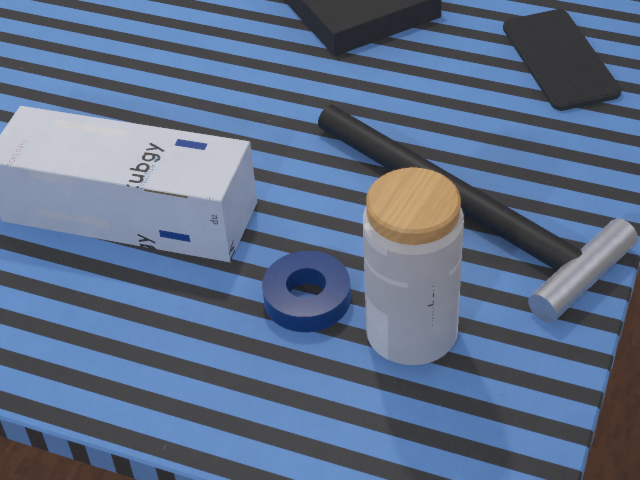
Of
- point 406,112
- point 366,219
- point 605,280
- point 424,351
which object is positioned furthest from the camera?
point 406,112

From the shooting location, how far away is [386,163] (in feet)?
3.481

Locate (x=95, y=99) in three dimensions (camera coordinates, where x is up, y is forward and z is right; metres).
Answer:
(0.135, 1.164, -0.216)

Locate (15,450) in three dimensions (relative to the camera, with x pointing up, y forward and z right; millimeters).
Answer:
(-337, 1943, -488)

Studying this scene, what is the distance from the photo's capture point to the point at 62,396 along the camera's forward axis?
92.0 centimetres

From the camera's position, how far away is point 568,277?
3.096 feet

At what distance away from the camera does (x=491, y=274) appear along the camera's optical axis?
985 millimetres

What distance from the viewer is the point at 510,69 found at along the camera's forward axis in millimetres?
1166

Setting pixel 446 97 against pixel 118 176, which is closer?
pixel 118 176

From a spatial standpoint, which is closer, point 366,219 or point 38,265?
point 366,219

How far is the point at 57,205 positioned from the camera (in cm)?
101.7

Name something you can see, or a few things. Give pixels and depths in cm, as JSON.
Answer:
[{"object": "phone", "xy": [561, 60], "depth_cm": 115.8}]

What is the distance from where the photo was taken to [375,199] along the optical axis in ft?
2.755

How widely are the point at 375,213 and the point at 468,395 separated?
169 mm

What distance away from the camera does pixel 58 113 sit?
104.0 centimetres

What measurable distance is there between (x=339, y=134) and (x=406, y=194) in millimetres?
259

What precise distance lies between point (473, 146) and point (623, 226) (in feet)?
0.566

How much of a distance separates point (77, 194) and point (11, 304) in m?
0.104
